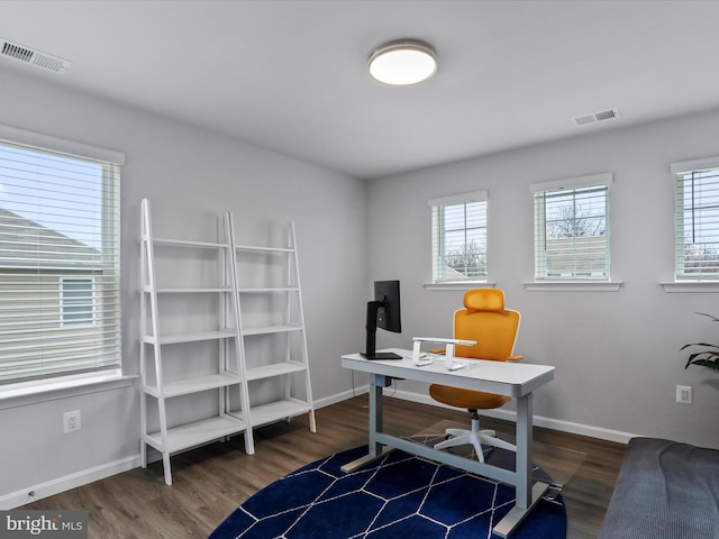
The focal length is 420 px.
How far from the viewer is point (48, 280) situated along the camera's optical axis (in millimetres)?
2561

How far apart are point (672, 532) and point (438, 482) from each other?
118 cm

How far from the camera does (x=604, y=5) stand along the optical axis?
73.0 inches

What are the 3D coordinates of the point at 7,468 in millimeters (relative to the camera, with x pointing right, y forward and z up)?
(-1948, 2344, -1103)

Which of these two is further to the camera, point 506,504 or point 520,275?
point 520,275

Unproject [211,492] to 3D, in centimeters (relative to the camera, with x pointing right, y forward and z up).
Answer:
(-87, 251, -132)

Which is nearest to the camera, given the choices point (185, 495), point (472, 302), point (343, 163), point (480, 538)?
point (480, 538)

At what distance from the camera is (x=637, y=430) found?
321cm

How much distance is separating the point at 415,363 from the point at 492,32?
187cm

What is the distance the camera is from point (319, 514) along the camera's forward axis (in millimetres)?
2258

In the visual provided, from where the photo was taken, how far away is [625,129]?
3.30 m

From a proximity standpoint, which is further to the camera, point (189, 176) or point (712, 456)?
point (189, 176)

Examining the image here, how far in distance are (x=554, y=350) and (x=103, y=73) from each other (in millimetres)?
3805

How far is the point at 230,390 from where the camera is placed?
346cm

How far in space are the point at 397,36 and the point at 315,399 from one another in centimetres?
330

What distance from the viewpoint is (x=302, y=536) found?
2072mm

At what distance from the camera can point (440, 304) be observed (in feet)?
14.1

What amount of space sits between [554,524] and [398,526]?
79 centimetres

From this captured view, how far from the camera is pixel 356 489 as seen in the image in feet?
8.29

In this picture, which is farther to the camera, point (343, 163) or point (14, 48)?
point (343, 163)

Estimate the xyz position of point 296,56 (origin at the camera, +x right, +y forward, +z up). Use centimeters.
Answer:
(-34, 228, 114)

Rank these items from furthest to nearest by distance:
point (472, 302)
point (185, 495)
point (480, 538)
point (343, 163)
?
point (343, 163) → point (472, 302) → point (185, 495) → point (480, 538)

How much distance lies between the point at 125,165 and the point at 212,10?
56.9 inches
